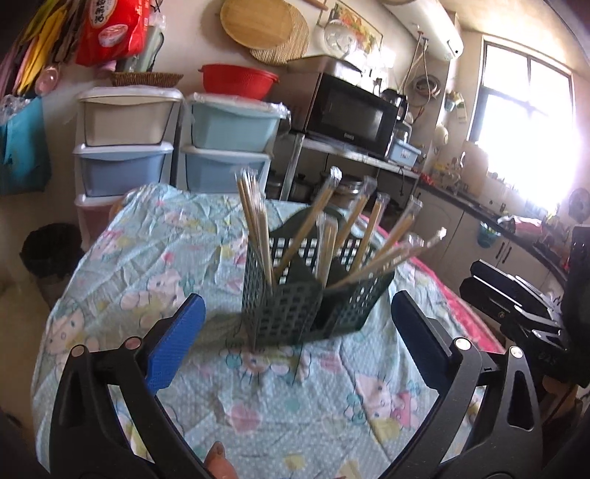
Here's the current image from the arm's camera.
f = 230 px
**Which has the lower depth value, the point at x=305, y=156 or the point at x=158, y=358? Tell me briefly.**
The point at x=158, y=358 is closer to the camera.

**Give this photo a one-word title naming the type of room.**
Kitchen

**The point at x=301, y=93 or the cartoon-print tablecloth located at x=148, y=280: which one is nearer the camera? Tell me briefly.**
Should be the cartoon-print tablecloth located at x=148, y=280.

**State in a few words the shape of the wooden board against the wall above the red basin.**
round and flat

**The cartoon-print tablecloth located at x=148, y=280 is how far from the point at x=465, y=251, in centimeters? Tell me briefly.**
My estimate is 172.0 centimetres.

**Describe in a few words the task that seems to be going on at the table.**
organizing bundles of sticks in a basket

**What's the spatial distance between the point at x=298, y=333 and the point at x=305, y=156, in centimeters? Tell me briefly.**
Somewhere around 119.1 centimetres.

